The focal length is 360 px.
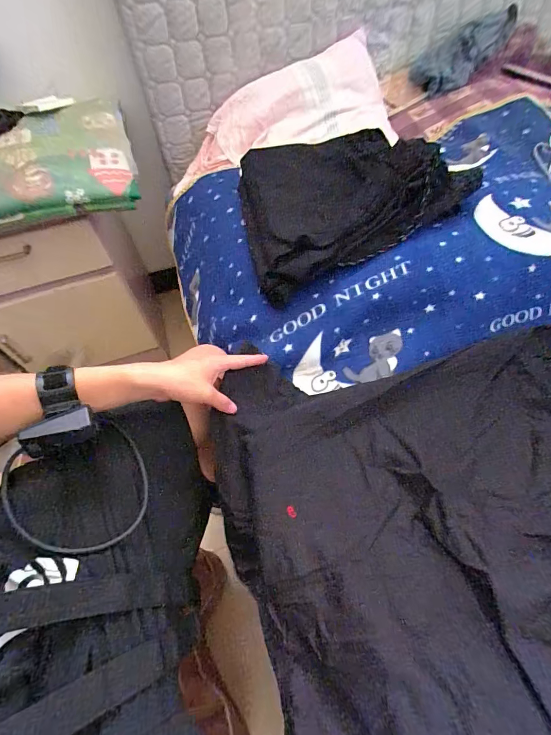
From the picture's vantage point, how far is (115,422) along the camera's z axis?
1.465 ft

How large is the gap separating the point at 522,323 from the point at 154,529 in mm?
641

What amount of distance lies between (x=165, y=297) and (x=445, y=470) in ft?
4.209

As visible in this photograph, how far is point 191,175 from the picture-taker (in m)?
0.979

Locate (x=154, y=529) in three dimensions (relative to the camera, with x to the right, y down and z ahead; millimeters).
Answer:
(-144, 191, 422)

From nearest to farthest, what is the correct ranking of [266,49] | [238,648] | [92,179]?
[92,179] < [238,648] < [266,49]

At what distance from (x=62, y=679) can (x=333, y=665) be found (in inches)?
10.07

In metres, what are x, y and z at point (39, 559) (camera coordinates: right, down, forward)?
(-0.232, 0.189, 0.351)

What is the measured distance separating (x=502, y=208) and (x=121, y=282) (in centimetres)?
96.8

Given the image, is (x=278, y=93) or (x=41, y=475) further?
(x=278, y=93)

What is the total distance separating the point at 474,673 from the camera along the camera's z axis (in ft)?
1.171

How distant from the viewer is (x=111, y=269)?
910 millimetres

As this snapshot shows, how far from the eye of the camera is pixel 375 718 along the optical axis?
0.342 metres

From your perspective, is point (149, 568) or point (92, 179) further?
point (92, 179)

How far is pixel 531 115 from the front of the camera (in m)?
0.871

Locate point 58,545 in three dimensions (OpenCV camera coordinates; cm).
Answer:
(-22.4, 18.3, 36.7)

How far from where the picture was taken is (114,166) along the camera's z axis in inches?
30.28

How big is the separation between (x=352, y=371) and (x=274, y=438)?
179 millimetres

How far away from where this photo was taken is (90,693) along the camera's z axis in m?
0.303

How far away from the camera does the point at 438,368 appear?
0.546 m

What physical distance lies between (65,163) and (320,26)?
0.797 metres

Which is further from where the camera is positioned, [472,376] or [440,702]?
[472,376]

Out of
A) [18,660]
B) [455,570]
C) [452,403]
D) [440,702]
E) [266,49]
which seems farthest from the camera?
[266,49]
